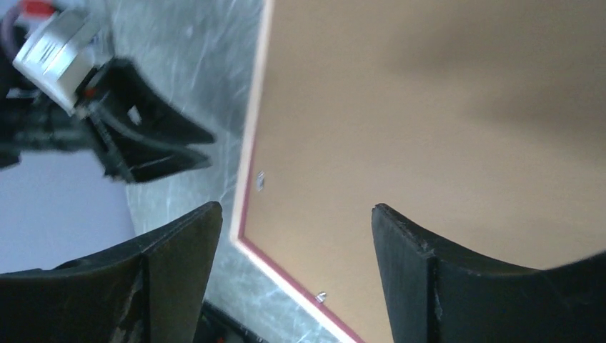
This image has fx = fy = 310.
In camera coordinates, pixel column 585, row 156 has a depth of 180 millimeters.
From the camera's viewpoint, the farther of pixel column 188, row 246 and pixel column 253, row 37 is pixel column 253, row 37.
From the viewpoint of this photo, pixel column 332, row 257 is 325 millimeters away.
Seen from the camera, pixel column 285, row 148 lies at a depth of 328 millimeters.
Pixel column 285, row 109 sits 313 millimeters from the camera.
Pixel column 267, row 149 sits 344 millimeters from the camera.
The estimated distance from pixel column 285, row 109 to pixel column 332, row 257 is 161 millimeters.
